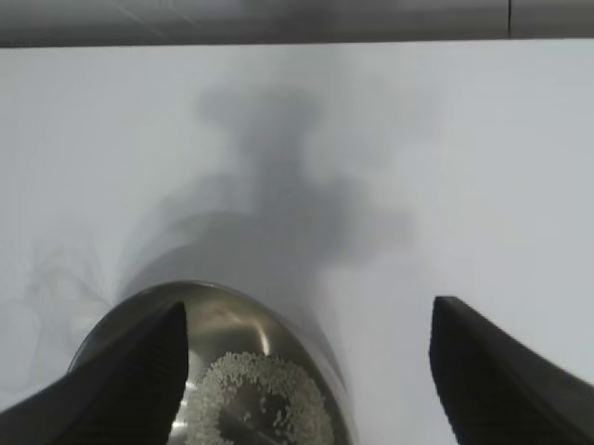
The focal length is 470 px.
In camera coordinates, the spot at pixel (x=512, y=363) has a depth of nine centimetres.
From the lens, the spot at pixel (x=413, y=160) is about thirty-four centimetres away.
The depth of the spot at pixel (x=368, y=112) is thirty-six centimetres.
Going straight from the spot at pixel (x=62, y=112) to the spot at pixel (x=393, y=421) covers forty-one centimetres.
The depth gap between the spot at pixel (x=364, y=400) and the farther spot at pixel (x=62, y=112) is sixteen centimetres.
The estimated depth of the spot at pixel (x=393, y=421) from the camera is thirty-one centimetres.
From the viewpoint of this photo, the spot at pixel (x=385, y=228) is thirty-four centimetres away.
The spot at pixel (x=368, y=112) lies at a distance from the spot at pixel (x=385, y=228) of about nine centimetres.
